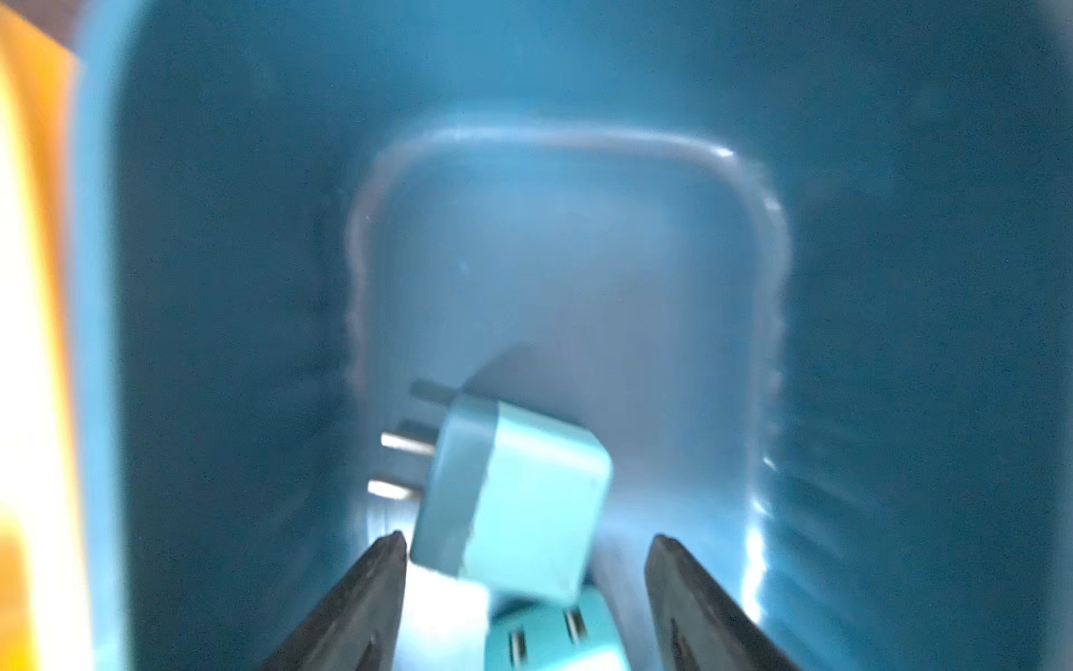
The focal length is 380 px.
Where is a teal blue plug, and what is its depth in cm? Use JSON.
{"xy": [549, 637], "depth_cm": 11.0}
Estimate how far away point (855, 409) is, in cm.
10.3
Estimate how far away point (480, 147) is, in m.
0.114
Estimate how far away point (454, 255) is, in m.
0.116
